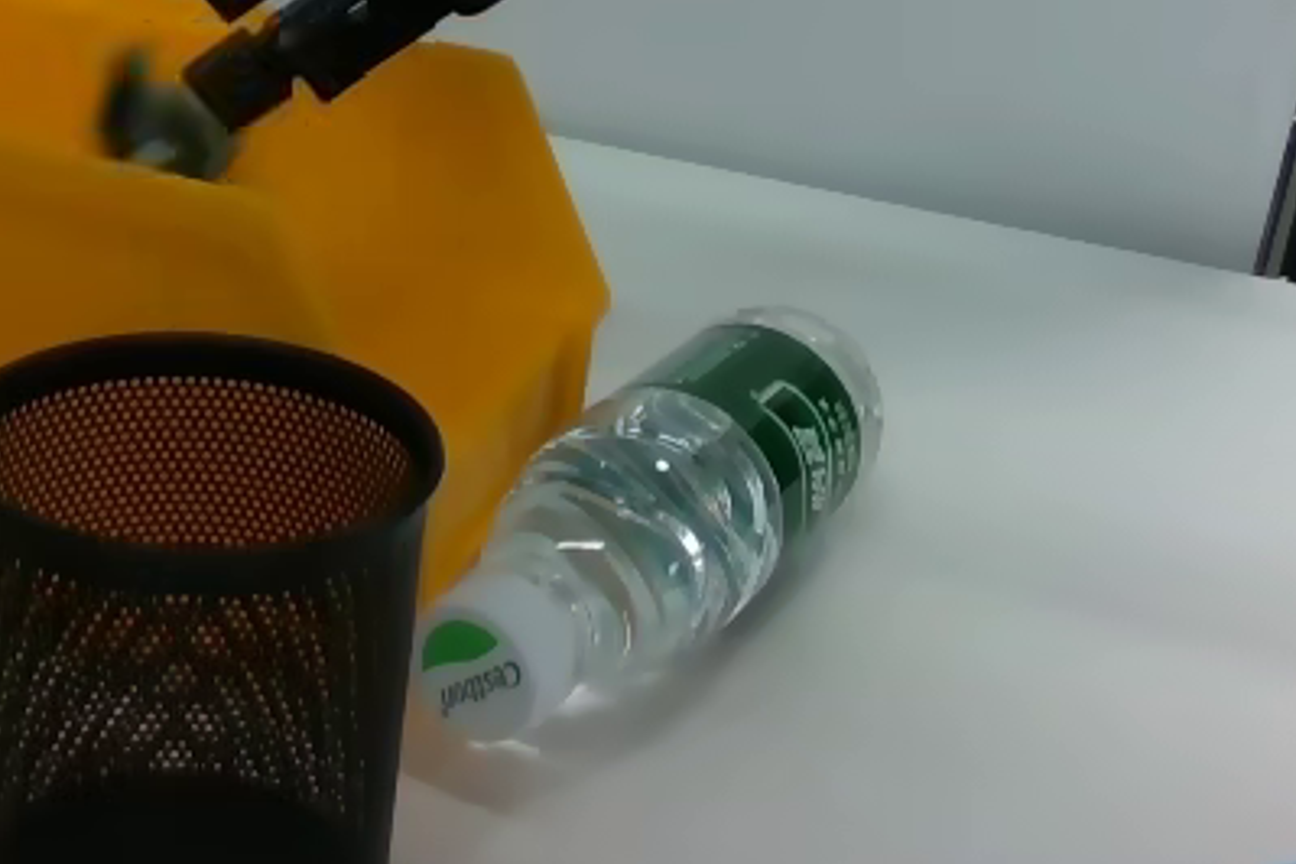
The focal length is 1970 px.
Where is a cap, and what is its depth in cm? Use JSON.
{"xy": [498, 635], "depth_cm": 39.9}
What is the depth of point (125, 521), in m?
0.377
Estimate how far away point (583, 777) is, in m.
0.427
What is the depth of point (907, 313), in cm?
70.4
